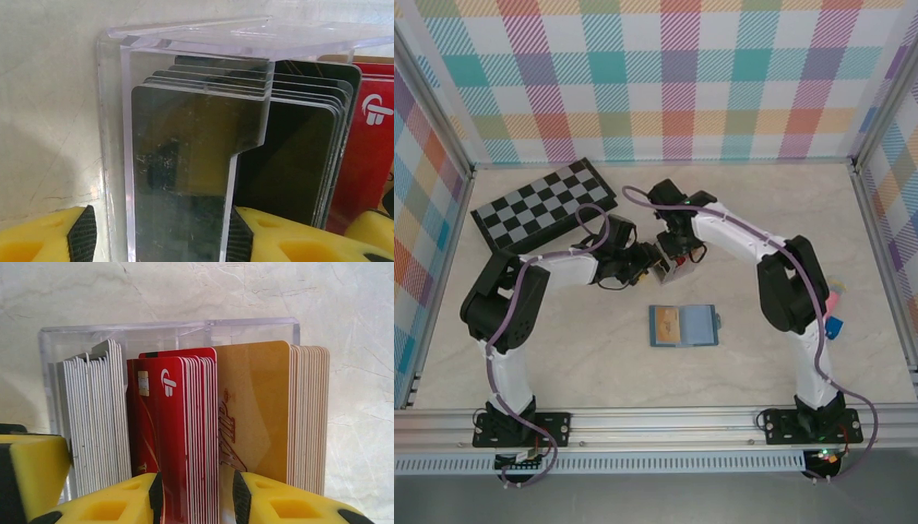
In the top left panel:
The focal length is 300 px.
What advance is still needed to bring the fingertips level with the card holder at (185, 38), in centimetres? Looks like 3.6 cm.
